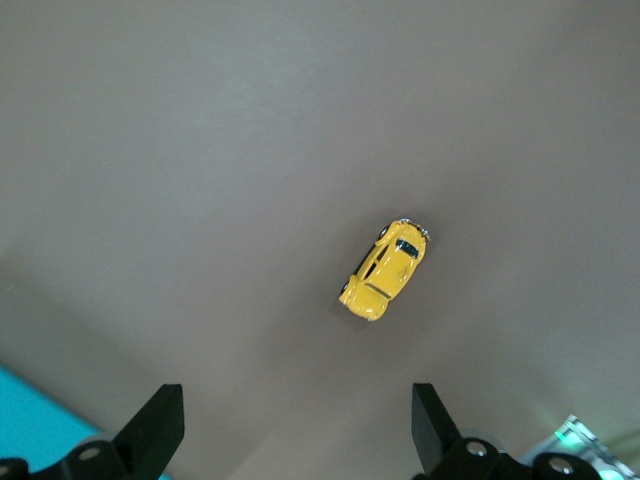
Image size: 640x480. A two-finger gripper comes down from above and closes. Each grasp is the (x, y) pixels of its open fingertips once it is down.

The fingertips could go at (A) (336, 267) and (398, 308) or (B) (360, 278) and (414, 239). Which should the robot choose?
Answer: A

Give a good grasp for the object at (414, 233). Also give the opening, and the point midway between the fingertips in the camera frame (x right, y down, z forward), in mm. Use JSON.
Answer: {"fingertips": [[347, 249], [411, 291]], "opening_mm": 80, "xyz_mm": [57, 27, 392]}

